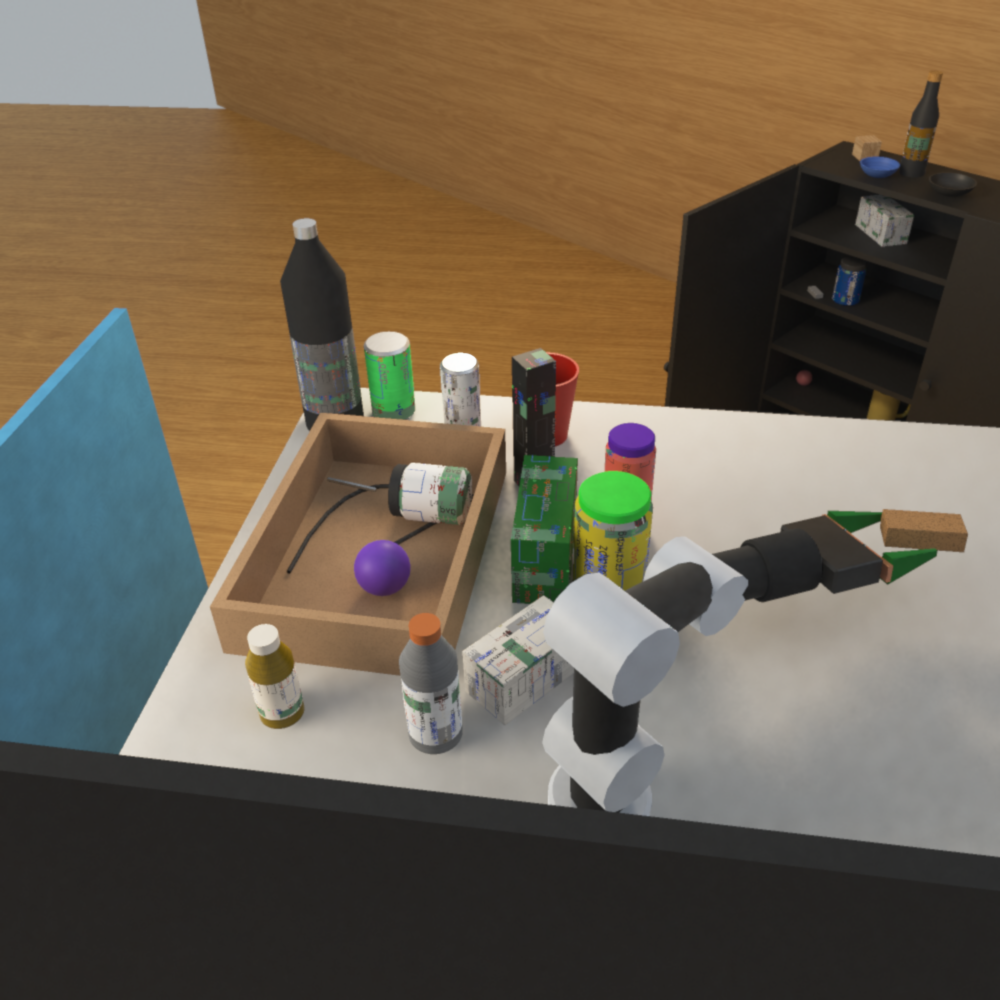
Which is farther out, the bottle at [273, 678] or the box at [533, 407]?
the box

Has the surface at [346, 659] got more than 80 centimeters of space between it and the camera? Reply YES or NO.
YES

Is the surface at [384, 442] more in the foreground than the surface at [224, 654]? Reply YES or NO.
NO

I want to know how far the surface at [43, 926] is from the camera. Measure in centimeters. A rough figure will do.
70 centimeters

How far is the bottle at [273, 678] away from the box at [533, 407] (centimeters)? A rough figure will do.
48 centimeters

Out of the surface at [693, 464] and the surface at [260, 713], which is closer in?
the surface at [260, 713]

